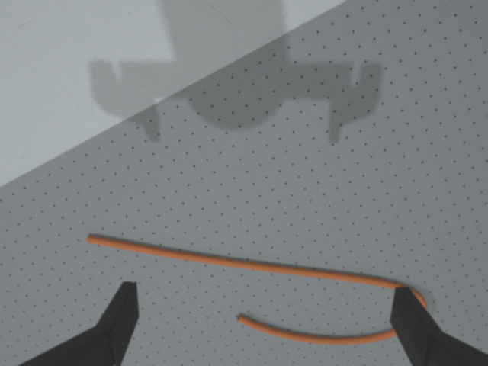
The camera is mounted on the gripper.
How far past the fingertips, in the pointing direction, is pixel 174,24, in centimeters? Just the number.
12.4

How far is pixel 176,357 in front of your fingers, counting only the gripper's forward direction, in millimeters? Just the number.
117

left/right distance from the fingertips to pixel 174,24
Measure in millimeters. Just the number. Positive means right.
-50

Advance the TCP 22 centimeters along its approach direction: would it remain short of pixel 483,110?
No

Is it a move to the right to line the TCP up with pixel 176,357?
No

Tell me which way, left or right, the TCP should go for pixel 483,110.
right

